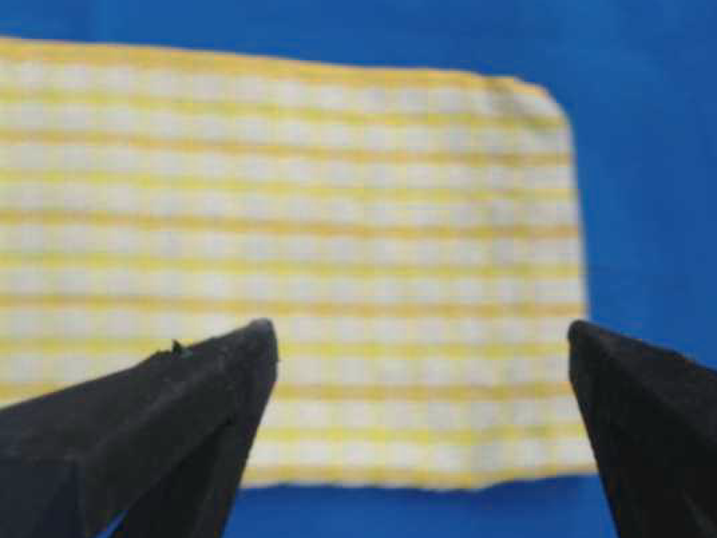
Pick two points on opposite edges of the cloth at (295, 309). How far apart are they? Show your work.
Real span ~ 13.5 cm
Edges: (291, 480), (301, 63)
Span in the image = sqrt((301 - 291)**2 + (480 - 63)**2) = 417 px
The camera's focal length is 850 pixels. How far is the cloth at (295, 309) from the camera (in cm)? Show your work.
Distance = focal length * real span / span in the image = 850 * 13.5 / 417 = 27.5 cm
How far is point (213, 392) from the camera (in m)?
0.13
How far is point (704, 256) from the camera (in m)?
0.30
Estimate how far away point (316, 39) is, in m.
0.29
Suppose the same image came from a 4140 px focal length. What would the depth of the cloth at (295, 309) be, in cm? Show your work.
Distance = focal length * real span / span in the image = 4140 * 13.5 / 417 = 134.0 cm
